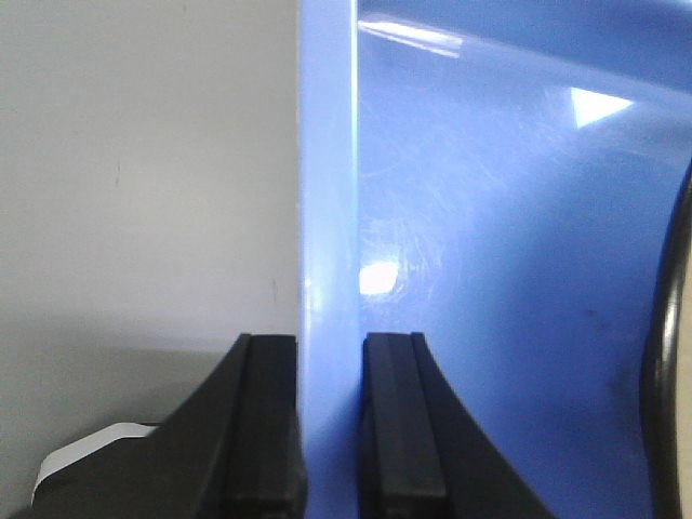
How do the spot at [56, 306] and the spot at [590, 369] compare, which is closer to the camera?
the spot at [590, 369]
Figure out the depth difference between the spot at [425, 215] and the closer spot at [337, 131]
52 mm
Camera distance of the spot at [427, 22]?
192 mm
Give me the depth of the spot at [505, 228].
170 mm
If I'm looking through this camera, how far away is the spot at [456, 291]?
165 mm
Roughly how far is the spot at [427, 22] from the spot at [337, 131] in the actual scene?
98 mm
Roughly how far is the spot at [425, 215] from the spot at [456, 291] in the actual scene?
26 mm
